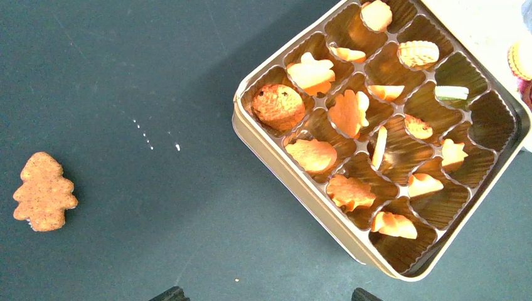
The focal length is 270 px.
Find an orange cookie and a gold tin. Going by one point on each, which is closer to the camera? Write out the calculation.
Orange cookie: pixel (43, 195), depth ≈ 19.2 cm
Gold tin: pixel (484, 121), depth ≈ 23.9 cm
Compare the depths: 19.2 < 23.9
Closer to the camera: orange cookie
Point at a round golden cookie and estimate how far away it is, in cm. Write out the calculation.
Position in the image: (418, 52)
Edge pixels: (398, 54), (438, 54)
Span in pixels = 438 - 398 = 40 px
Actual span ≈ 3.4 cm
Distance from the camera = focal length * actual span / span in pixels = 270 * 3.4 / 40 = 22.9 cm
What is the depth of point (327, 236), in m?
0.23
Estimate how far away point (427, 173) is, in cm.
21.2
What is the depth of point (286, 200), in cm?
23.1
